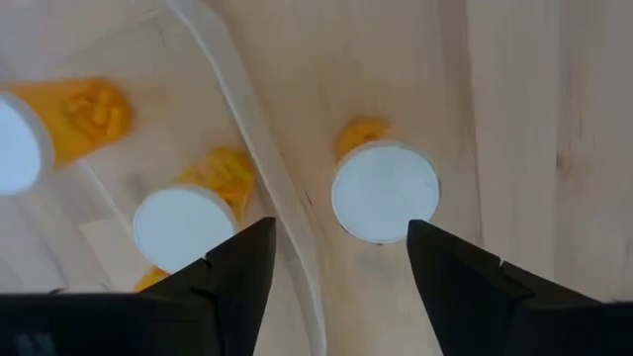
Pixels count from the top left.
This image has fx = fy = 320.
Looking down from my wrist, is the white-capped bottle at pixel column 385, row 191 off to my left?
No.
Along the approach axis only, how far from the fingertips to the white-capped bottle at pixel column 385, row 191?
About 2.8 cm.
